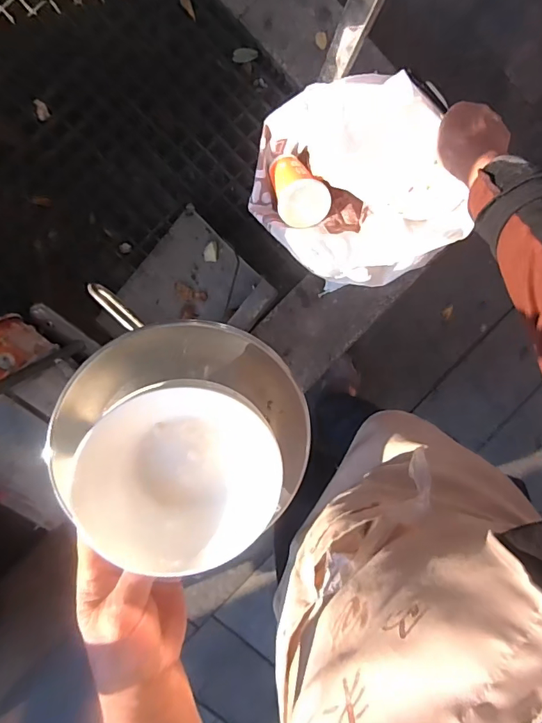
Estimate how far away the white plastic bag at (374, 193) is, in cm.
68.7
